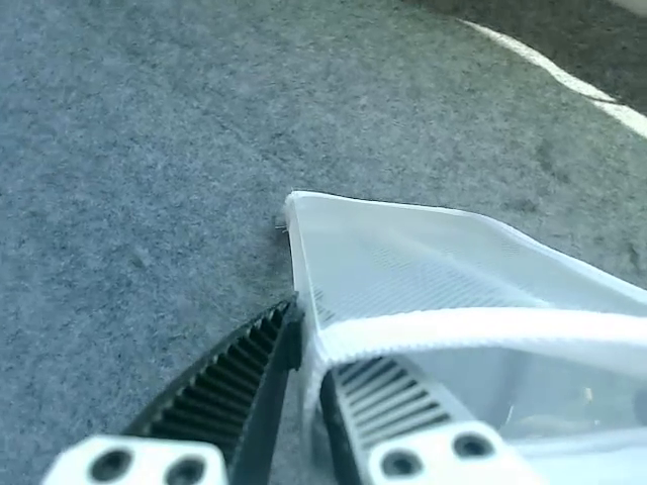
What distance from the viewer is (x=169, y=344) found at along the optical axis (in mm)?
277

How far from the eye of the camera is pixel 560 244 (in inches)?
12.20

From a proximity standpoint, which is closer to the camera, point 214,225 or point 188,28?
point 214,225

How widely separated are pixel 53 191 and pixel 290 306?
0.819ft

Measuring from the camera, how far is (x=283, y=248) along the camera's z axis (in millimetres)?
302

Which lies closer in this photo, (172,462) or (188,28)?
(172,462)

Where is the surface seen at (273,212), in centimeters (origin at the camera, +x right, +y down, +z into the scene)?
(-3.4, -1.9, 31.1)

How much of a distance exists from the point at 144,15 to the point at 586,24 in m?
0.367

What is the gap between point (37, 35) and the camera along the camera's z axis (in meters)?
0.359

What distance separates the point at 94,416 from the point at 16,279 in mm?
102

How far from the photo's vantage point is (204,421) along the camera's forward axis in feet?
0.289

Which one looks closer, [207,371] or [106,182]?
[207,371]

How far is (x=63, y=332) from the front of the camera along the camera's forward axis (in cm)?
27.7

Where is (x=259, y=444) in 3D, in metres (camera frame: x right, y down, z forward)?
(-0.013, 0.042, 0.095)

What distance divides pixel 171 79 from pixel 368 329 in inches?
12.20

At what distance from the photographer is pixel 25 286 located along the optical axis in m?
0.287

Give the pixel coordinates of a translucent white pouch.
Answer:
[435,274]

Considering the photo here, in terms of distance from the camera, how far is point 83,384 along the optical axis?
0.875 ft
